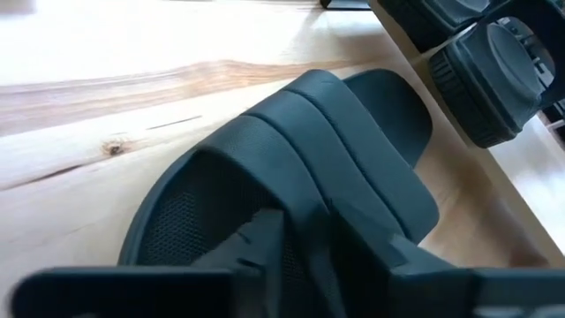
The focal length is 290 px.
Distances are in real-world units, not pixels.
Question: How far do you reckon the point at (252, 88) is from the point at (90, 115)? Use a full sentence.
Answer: Between the point at (252, 88) and the point at (90, 115), the distance is 0.093 meters.

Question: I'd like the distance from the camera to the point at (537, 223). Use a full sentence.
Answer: The point at (537, 223) sits 0.223 meters from the camera.

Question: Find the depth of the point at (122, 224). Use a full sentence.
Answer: Relative to the camera, the point at (122, 224) sits at a depth of 0.119 meters.

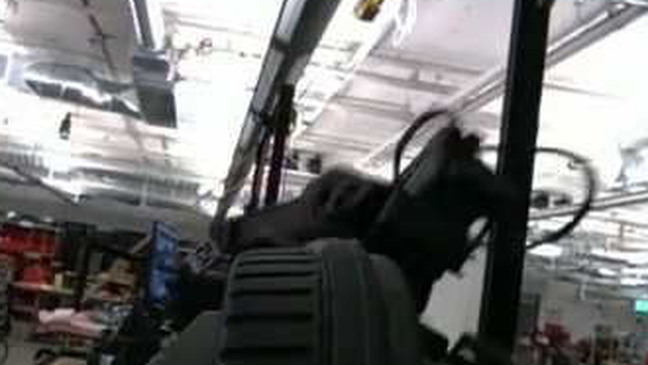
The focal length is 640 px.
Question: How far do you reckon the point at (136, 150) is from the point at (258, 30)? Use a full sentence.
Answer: Between the point at (136, 150) and the point at (258, 30), the distance is 2.022 meters.

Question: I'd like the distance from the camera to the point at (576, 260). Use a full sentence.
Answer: The point at (576, 260) sits 5.992 meters from the camera.

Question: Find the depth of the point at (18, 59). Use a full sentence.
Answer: Relative to the camera, the point at (18, 59) sits at a depth of 5.125 meters.

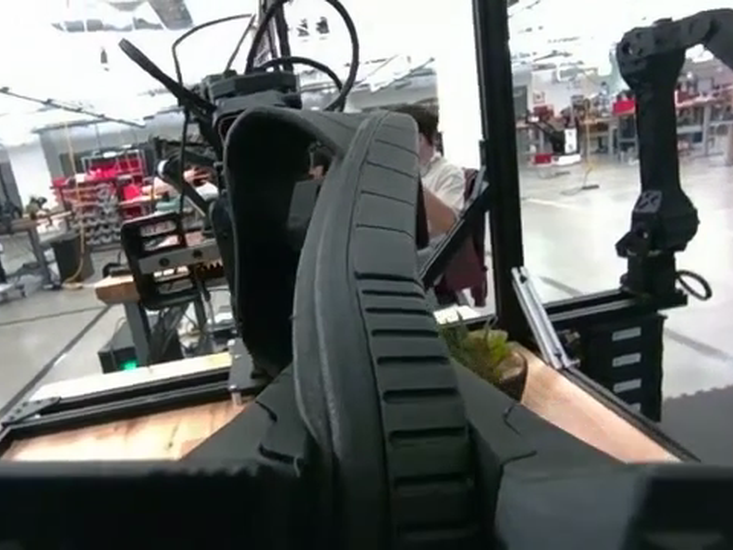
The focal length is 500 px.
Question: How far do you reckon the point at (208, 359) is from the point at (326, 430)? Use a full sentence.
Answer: Between the point at (208, 359) and the point at (326, 430), the distance is 0.809 meters.

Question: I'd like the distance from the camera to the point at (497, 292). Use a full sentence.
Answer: The point at (497, 292) sits 0.748 meters from the camera.

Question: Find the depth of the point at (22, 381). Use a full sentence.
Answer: Relative to the camera, the point at (22, 381) sits at a depth of 3.113 meters.

